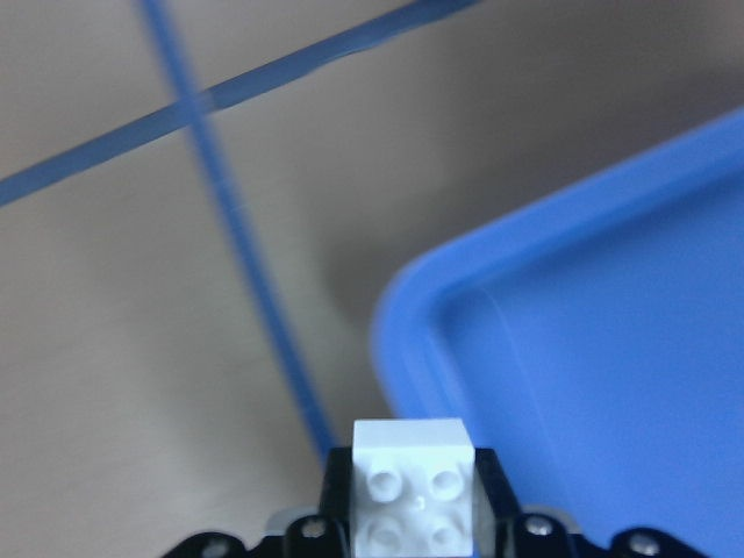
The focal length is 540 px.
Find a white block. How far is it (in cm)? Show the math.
Location: (412, 506)
Opposite edges: (353, 488), (472, 488)
Span in pixels = 472 - 353 = 119 px
Actual span ≈ 3.0 cm
Distance from the camera = focal length * actual span / span in pixels = 540 * 3.0 / 119 = 13.6 cm
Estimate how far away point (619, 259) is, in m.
0.23
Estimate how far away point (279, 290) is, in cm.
23.4
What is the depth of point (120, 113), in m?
0.23
